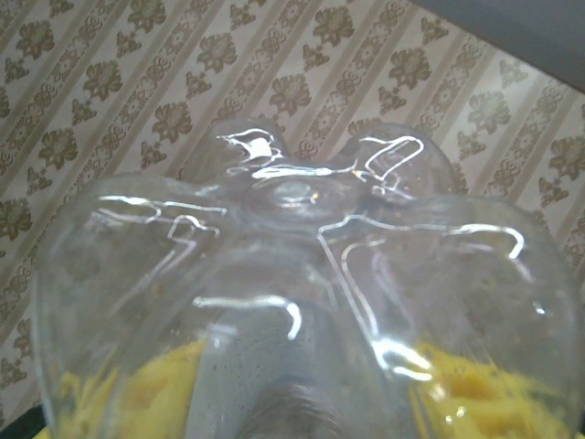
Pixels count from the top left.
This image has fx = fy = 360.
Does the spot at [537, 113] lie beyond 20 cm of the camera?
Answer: yes
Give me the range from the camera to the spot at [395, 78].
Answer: Roughly 56.6 cm from the viewpoint.
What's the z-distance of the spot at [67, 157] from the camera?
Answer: Depth: 58.0 cm.
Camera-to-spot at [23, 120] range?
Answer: 58.9 cm, roughly.
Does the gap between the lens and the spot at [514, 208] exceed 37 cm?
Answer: yes
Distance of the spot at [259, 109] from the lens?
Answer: 57.2 cm from the camera.
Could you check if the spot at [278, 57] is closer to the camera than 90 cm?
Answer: yes
